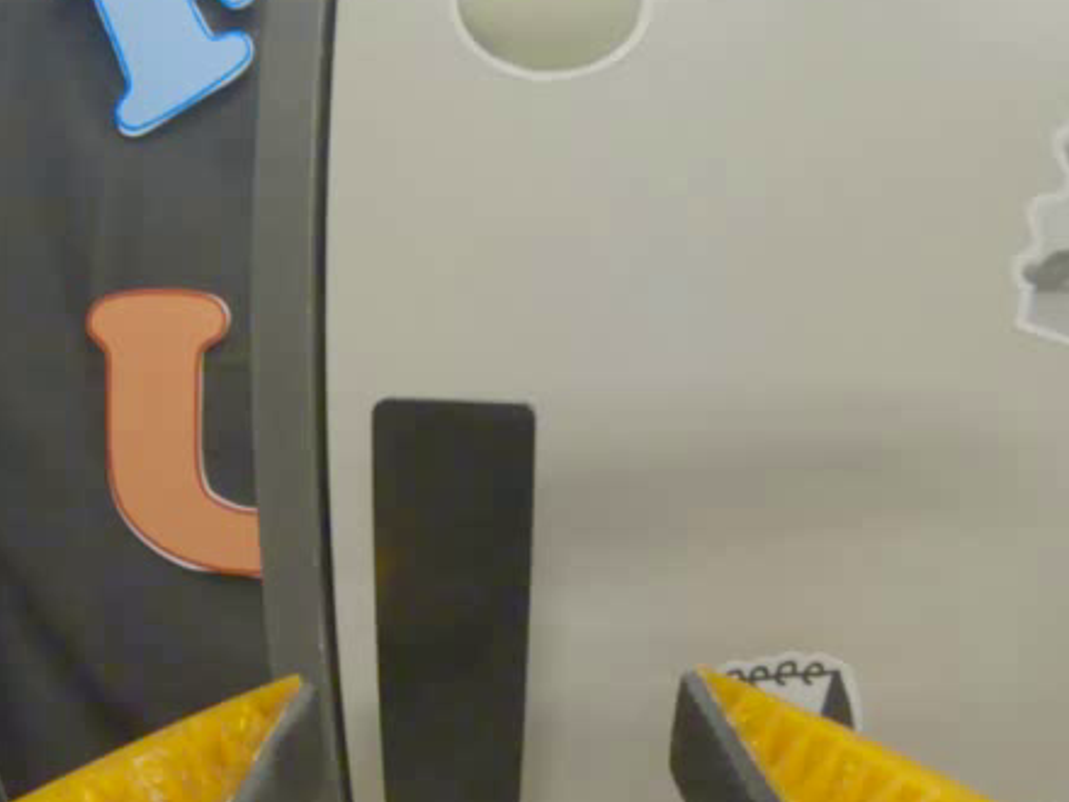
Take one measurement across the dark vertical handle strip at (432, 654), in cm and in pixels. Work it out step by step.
Physical size ≈ 3.6 cm
Opposite edges: (377, 654), (528, 654)
Size in pixels = 528 - 377 = 151 px
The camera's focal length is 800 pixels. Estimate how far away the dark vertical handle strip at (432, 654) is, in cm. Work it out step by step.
Distance = focal length × physical size / size in pixels = 800 × 3.6 / 151 = 19.1 cm
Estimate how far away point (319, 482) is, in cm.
18.5
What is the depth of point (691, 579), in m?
0.18
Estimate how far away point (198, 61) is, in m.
0.76
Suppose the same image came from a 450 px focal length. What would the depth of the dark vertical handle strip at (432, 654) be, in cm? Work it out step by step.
Distance = focal length × physical size / size in pixels = 450 × 3.6 / 151 = 10.7 cm
